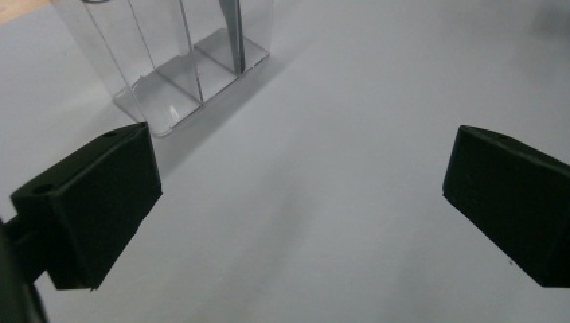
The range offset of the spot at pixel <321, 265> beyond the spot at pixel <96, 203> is 4.4 in.
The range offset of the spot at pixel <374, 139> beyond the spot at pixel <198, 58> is 1.3 in.
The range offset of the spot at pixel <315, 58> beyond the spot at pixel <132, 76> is 4.2 in.
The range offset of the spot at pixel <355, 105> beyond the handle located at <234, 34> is 1.4 in.
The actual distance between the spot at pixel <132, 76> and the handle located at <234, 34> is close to 3.1 in.
